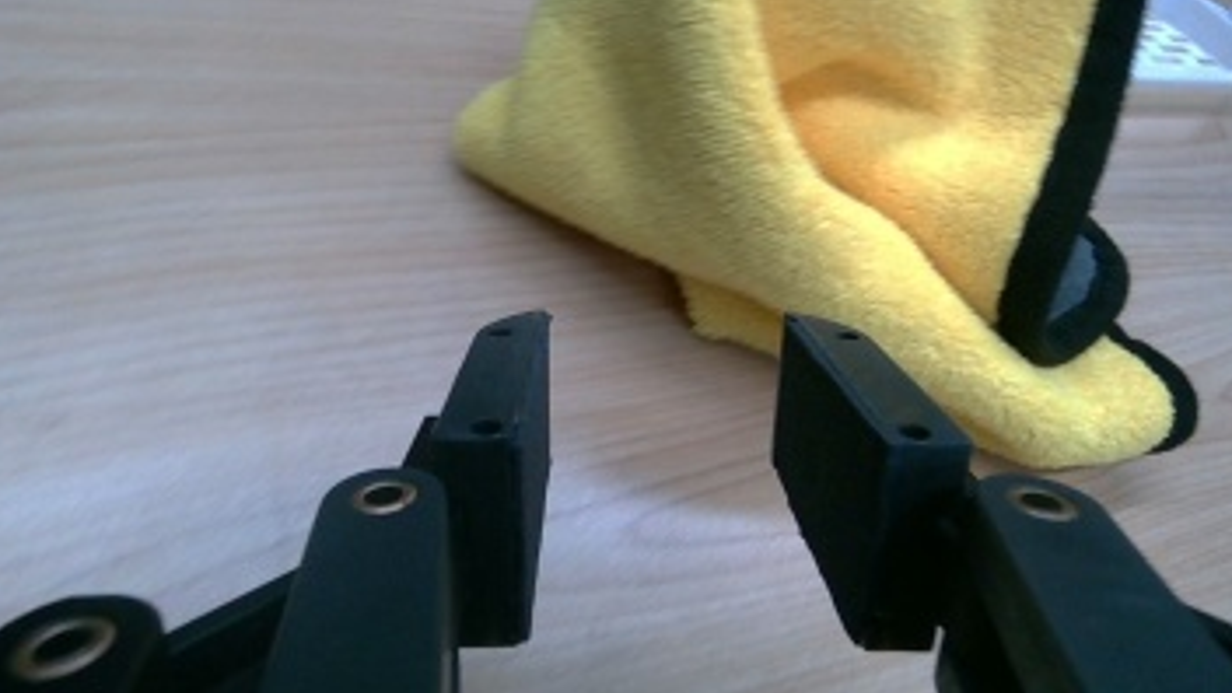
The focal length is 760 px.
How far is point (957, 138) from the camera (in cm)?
16.3
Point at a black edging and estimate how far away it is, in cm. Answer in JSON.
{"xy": [1048, 341], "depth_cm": 16.4}
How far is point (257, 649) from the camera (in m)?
0.064
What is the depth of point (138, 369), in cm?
14.8
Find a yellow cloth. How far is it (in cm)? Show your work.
Location: (806, 106)
Edges: (502, 190), (1093, 190)
Apparent size = 1093 - 502 = 591 px
Real size ≈ 12.8 cm
Depth = focal length × real size / apparent size = 760 × 12.8 / 591 = 16.5 cm
